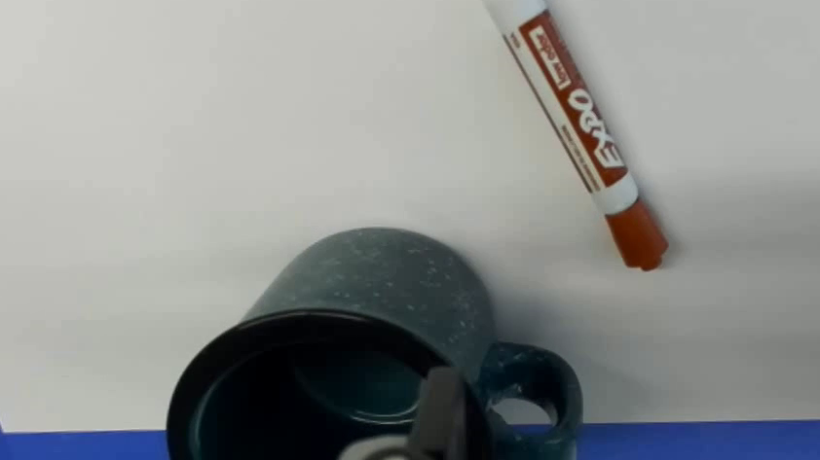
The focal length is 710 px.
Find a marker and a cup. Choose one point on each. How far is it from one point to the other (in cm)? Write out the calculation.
Marker: at (575, 114), depth ≈ 25.2 cm
Cup: at (397, 277), depth ≈ 23.8 cm
Offset in the image plane ≈ 8.4 cm
Depth offset = 25.2 − 23.8 = 1.4 cm
Distance = √(offset in the image plane² + depth offset²) = √(8.4² + 1.4²) = 8.5 cm
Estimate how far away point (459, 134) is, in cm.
26.9
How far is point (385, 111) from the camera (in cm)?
26.6
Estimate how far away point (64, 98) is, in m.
0.27
